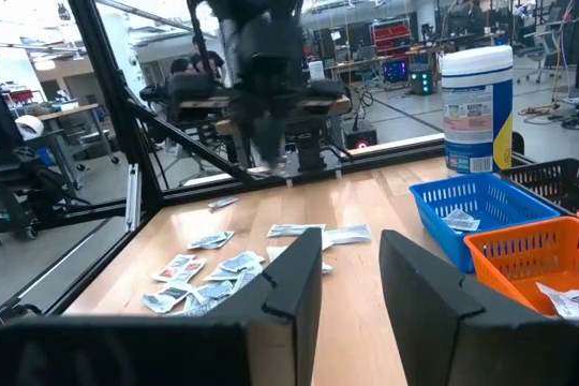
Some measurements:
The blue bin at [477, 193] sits seventeen inches from the gripper's fingertips.
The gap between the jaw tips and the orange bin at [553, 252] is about thirteen inches.
